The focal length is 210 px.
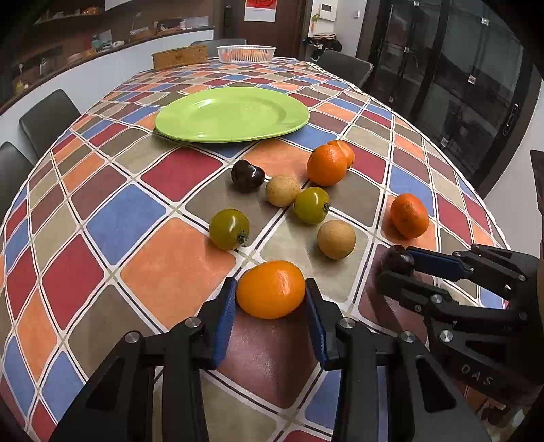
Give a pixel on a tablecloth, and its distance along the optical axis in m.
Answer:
(142, 218), 0.153 m

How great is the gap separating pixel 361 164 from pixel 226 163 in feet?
0.510

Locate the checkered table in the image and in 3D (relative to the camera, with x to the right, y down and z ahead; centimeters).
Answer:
(153, 258), at (-8.3, 2.0, 13.2)

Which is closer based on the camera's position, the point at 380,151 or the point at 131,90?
the point at 380,151

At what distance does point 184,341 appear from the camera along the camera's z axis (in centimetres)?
6.6

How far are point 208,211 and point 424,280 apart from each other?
0.625ft

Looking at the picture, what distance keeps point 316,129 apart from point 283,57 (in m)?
1.003

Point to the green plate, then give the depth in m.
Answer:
(233, 114), 0.268 m

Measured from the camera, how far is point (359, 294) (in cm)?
13.0

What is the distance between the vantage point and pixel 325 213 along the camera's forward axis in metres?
0.151

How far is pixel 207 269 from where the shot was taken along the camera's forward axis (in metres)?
0.132

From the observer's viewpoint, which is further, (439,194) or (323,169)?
(439,194)

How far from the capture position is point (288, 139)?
240mm

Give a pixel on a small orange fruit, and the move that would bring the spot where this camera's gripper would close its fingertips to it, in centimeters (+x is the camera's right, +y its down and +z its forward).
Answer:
(271, 289), offset (0.1, -0.5, -2.7)

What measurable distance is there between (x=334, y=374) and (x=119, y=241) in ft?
0.592

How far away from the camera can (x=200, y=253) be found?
13.9 centimetres

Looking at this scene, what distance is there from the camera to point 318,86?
45.0 cm

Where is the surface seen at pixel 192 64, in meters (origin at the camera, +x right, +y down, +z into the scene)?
(-0.341, -0.731, 0.653)

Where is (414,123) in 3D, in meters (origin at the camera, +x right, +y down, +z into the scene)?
(1.019, -0.755, 1.064)

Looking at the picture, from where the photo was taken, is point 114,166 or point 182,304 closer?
point 182,304

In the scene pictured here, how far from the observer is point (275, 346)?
10.7cm
